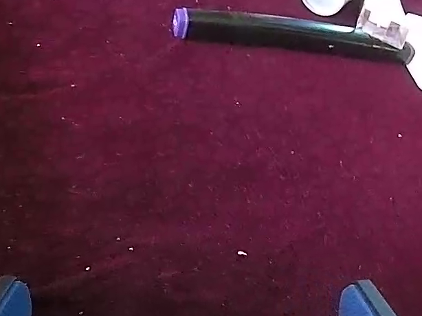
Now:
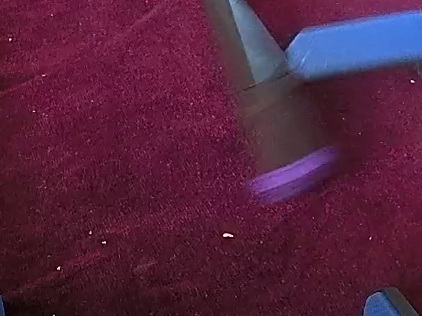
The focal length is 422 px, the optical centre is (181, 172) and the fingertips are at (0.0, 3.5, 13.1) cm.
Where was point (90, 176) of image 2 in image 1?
[119, 186]
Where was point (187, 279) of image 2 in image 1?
[206, 289]
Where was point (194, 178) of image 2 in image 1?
[214, 200]
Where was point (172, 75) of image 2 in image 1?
[197, 104]
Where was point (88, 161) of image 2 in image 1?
[117, 172]
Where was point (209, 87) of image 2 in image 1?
[229, 119]
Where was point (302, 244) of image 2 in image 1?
[304, 268]
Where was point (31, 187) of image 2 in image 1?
[61, 190]
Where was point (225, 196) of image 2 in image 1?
[240, 218]
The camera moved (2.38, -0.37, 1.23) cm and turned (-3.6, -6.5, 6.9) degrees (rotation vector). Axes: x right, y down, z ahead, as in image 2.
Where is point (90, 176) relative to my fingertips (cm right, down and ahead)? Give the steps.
In image 1: (119, 186)
Lens distortion: small
Without the rotation = (119, 186) rotated by (3.6, 6.5, -6.9) degrees = (168, 164)
Shift in x = 168 − 90 = 78 px
Pixels from centre = 168 − 181 = -13 px
Depth = (focal length × move right − pixels from centre × move ahead) / shift = (422 × 2.38 − (-13) × 1.23) / 78 = (1004.36 − (-15.99)) / 78 = 1020.35 / 78 = 13.1 cm
Right of the camera = (x − centre x) × depth / focal length = (90 − 181) × 13.1 / 422 = -2.8 cm
Down from the camera = (y − centre y) × depth / focal length = (176 − 172) × 13.1 / 422 = 0.1 cm
Offset = (right, down, depth) − fingertips = (-2.8, 0.1, 13.1) − (0.0, 3.5, 13.1) = (-2.8, -3.4, 0.0) cm
Would closing now pinch that exact spot? no
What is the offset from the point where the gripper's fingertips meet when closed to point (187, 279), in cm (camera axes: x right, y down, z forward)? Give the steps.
In image 1: (206, 289)
Lens distortion: small
Without the rotation = (206, 289) rotated by (3.6, 6.5, -6.9) degrees = (266, 256)
Shift in x = 266 − 187 = 79 px
Pixels from centre = 266 − 181 = 85 px
Depth = (focal length × move right − pixels from centre × move ahead) / shift = (422 × 2.38 − 85 × 1.23) / 79 = (1004.36 − 104.55) / 79 = 899.81 / 79 = 11.4 cm
Right of the camera = (x − centre x) × depth / focal length = (187 − 181) × 11.4 / 422 = 0.2 cm
Down from the camera = (y − centre y) × depth / focal length = (279 − 172) × 11.4 / 422 = 2.9 cm
Offset = (right, down, depth) − fingertips = (0.2, 2.9, 11.4) − (0.0, 3.5, 13.1) = (0.2, -0.6, -1.7) cm
Would closing now pinch that exact spot? yes
